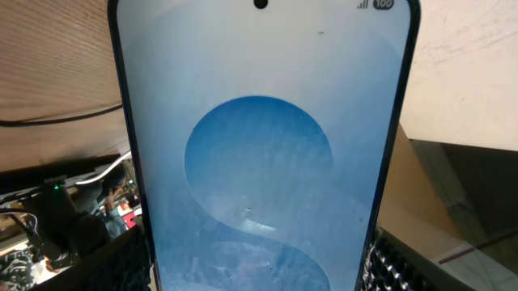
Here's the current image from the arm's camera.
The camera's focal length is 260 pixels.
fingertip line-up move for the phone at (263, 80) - right 2 millimeters, up 57 millimeters
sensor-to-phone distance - 70 millimeters
